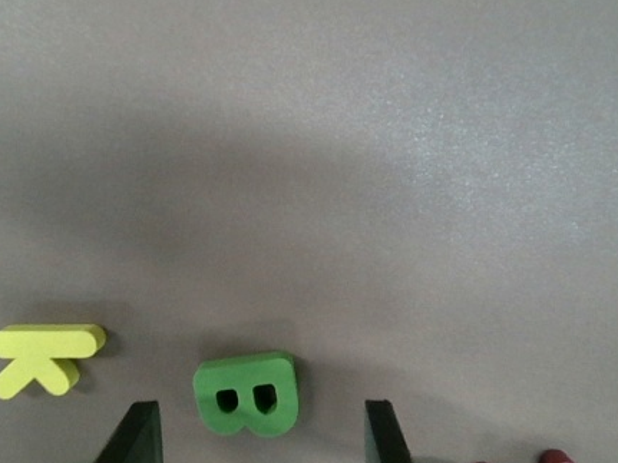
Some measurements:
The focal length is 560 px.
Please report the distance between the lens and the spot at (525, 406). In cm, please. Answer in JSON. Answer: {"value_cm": 17.6}
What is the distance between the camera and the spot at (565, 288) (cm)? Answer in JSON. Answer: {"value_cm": 17.1}
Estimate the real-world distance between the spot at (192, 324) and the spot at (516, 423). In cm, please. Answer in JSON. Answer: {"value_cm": 10.7}
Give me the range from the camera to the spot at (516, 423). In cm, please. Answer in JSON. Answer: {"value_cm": 17.7}
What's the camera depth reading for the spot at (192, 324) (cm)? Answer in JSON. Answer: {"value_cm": 17.3}
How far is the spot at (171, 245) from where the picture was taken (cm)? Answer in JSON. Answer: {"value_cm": 17.0}
